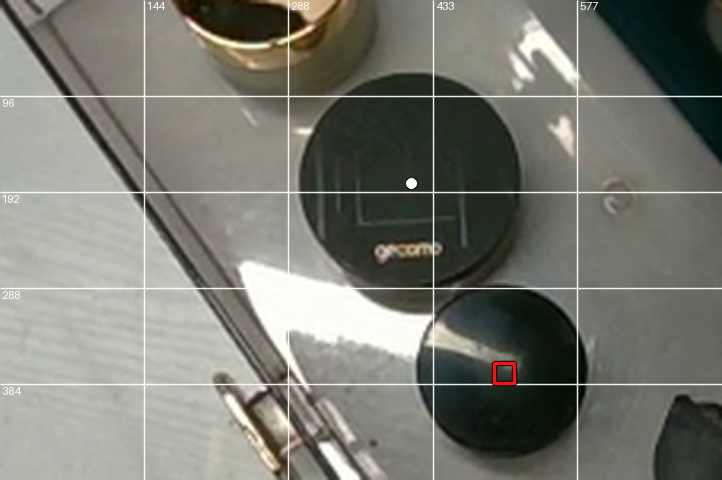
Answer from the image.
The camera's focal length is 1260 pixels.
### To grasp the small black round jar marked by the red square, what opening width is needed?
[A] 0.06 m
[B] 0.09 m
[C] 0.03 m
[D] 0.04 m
[D] 0.04 m

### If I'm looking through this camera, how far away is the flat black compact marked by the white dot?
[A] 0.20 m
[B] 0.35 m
[B] 0.35 m

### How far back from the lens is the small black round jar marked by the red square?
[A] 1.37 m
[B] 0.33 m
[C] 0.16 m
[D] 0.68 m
[B] 0.33 m

